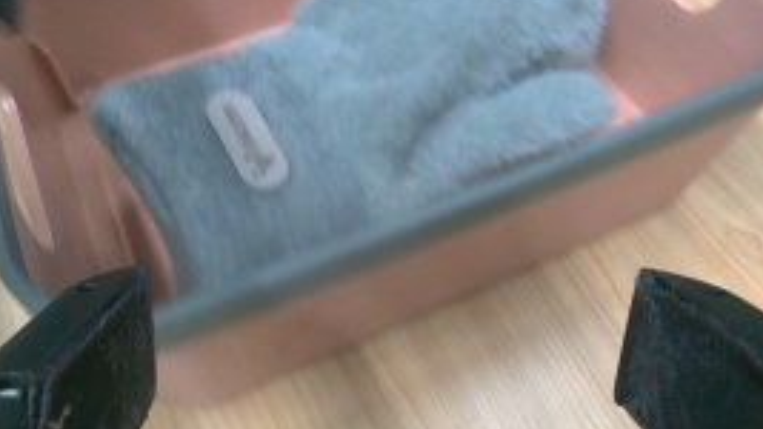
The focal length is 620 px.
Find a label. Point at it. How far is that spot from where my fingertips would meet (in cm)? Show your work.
Where the fingertips would meet: pixel (373, 313), depth ≈ 11.2 cm
Label: pixel (255, 155), depth ≈ 19.6 cm
Forward = object depth - fingertip depth = 19.6 - 11.2 = 8.4 cm
Right of the fingertips ≈ -3.1 cm
Down from the fingertips ≈ -4.5 cm
Distance = sqrt(forward^2 + right^2 + down^2) = sqrt(8.4^2 + (-3.1)^2 + (-4.5)^2) = 10.0 cm
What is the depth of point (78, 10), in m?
0.269
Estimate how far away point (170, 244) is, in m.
0.191
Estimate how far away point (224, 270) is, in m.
0.183
